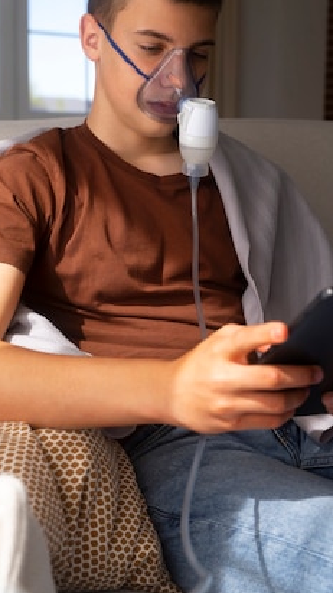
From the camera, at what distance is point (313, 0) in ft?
19.9

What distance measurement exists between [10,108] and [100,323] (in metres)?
4.36

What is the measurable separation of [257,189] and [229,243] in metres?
0.11

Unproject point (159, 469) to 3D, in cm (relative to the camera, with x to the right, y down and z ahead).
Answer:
(-1, 21, 115)

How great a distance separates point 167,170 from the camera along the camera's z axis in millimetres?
1393

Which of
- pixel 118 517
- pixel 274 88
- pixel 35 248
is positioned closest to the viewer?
pixel 118 517

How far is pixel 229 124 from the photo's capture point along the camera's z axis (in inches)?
69.4

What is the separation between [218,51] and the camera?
5.84 meters

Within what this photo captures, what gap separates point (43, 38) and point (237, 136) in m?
4.04

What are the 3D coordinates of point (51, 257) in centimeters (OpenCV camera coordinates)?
(-15, -5, 127)

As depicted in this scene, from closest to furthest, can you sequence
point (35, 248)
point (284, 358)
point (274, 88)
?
point (284, 358), point (35, 248), point (274, 88)

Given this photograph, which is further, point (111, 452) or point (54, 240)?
point (54, 240)

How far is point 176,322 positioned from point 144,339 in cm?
6

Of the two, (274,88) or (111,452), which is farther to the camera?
(274,88)

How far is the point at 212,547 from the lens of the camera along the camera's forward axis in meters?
1.06

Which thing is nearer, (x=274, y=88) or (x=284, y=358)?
(x=284, y=358)

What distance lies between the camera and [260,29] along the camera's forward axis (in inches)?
246

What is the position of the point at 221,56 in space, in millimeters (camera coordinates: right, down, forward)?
(342, -1498, 5870)

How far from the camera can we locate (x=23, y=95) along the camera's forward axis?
17.9 feet

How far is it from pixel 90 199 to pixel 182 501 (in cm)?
45

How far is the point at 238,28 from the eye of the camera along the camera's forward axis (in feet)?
19.8

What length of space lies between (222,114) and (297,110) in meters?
0.60

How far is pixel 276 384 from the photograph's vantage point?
846 millimetres
